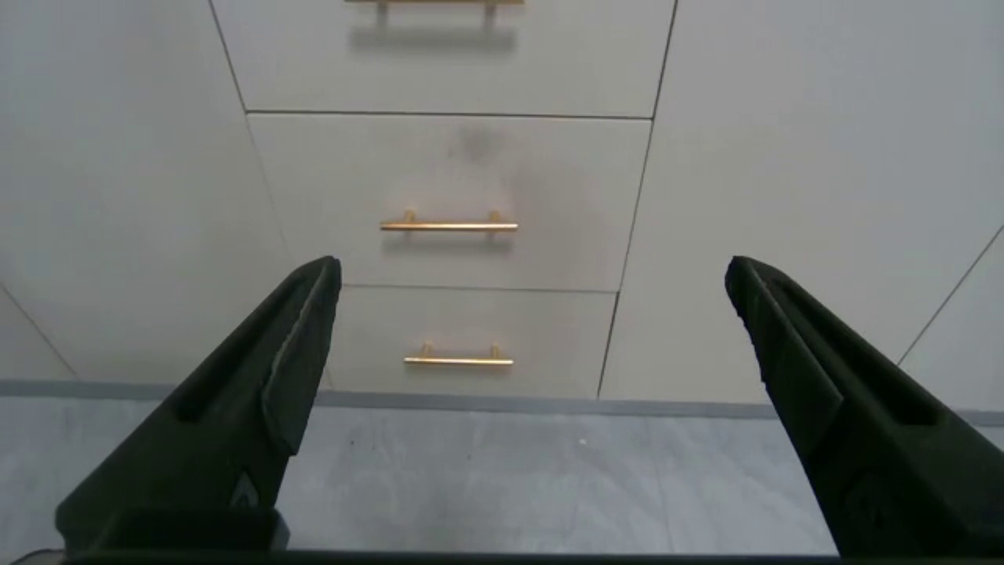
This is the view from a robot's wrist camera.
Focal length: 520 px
(1) What's the span of the drawers along its longest direction? Roughly is fine.
Solution: Approx. 39 centimeters
